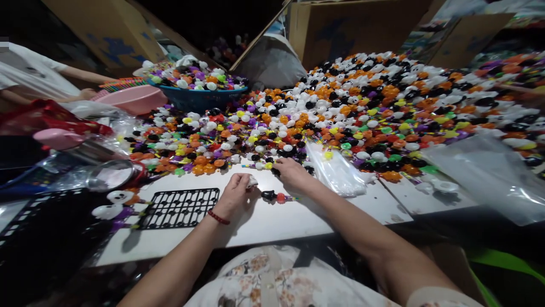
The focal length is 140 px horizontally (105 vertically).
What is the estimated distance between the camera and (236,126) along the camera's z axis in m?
0.474

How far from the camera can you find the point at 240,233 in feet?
1.111

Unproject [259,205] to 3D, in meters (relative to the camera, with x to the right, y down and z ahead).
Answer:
(-0.024, 0.196, 0.387)

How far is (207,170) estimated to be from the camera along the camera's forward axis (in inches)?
18.16

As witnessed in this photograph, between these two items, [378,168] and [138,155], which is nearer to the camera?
[378,168]

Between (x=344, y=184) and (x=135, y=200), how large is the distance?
57.6cm

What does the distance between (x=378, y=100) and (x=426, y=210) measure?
508mm

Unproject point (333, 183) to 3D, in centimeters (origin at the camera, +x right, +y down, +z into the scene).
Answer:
(19.1, 11.4, 39.7)

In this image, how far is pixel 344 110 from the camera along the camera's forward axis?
54.2 cm

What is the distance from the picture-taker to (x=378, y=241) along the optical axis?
8.98 inches

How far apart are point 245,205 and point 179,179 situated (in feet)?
0.891

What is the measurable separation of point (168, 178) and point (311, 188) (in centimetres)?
48.1

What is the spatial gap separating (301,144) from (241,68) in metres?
0.630

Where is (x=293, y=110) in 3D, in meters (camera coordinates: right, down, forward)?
(0.102, -0.237, 0.557)

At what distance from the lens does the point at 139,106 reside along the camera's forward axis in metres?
0.727

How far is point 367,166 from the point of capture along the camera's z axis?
1.452ft

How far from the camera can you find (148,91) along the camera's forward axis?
0.720 m

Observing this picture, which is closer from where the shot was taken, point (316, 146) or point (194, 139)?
point (194, 139)

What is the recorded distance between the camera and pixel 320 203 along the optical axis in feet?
1.011

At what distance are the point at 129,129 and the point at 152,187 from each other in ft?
1.339
